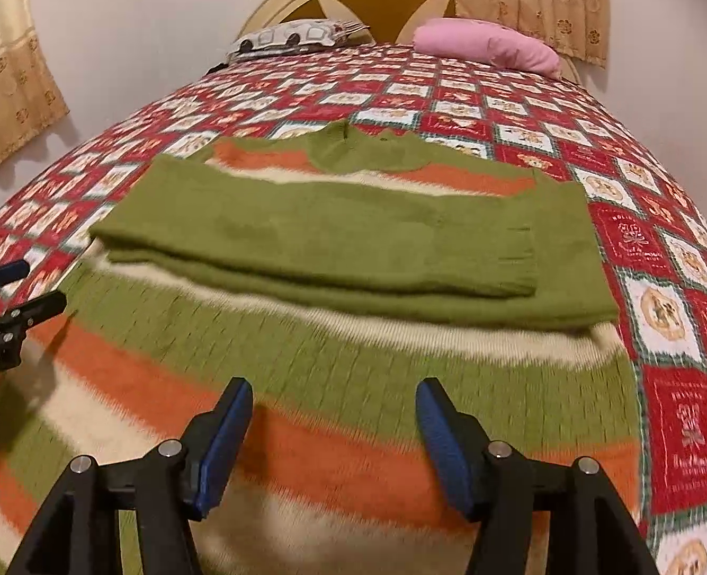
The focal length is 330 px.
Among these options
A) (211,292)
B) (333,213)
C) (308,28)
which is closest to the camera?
(211,292)

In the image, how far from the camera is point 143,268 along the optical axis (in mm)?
203

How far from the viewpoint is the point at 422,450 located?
0.117 metres

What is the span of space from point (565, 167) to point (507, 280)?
0.884 feet

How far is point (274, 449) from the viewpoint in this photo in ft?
0.387

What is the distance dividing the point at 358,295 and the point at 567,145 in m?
0.399

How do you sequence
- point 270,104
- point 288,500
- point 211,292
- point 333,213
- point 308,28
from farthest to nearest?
point 308,28 > point 270,104 > point 333,213 > point 211,292 > point 288,500

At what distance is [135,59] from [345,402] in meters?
2.331

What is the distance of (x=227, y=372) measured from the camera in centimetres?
14.4

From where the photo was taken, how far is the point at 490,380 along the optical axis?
13.7 centimetres

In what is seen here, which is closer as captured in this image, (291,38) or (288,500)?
(288,500)

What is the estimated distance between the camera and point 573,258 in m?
0.180

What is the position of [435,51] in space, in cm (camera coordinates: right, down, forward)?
(30.0, -82.7, 89.7)

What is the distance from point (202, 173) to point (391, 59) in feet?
2.854

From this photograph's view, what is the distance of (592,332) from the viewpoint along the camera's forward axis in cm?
14.6

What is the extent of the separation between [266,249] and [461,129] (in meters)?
0.315

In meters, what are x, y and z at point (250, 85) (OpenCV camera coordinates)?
(-0.262, -0.540, 0.710)

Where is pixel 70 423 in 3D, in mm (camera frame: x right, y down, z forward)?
(-158, 75, 118)

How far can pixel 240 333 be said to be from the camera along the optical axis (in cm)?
16.1

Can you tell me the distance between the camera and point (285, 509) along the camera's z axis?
0.329 feet

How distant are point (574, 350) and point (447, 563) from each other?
124 mm

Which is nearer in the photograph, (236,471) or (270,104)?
(236,471)

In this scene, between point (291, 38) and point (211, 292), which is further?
point (291, 38)
